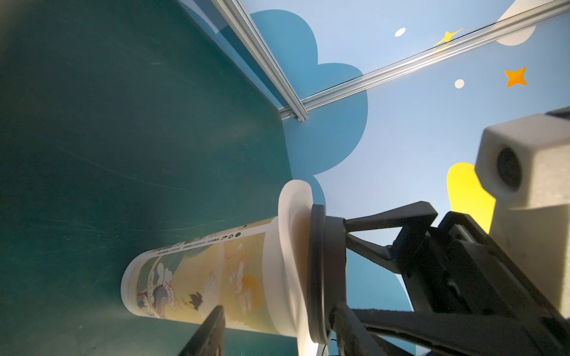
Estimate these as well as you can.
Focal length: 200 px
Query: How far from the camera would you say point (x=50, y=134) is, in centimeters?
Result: 15.3 cm
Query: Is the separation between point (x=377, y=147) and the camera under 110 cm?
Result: yep
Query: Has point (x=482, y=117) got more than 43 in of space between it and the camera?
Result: nope
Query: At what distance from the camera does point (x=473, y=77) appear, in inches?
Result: 22.2 in
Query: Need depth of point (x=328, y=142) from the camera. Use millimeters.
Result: 697 mm
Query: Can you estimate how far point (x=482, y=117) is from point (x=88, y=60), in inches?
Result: 33.0 in
